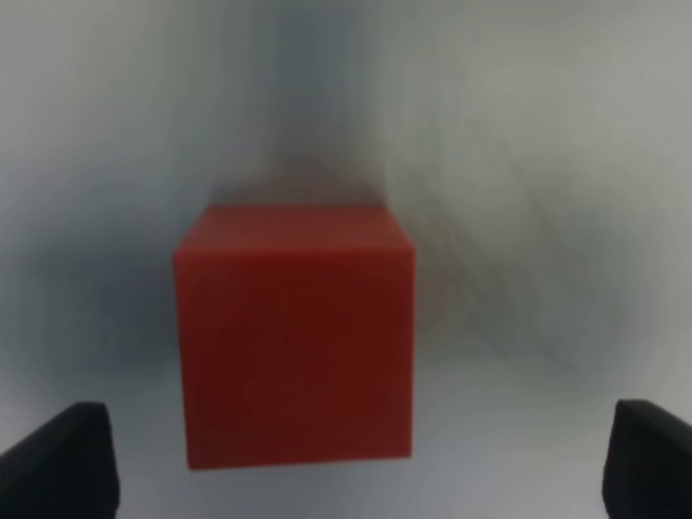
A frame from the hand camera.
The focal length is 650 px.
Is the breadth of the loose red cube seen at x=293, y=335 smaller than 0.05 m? yes
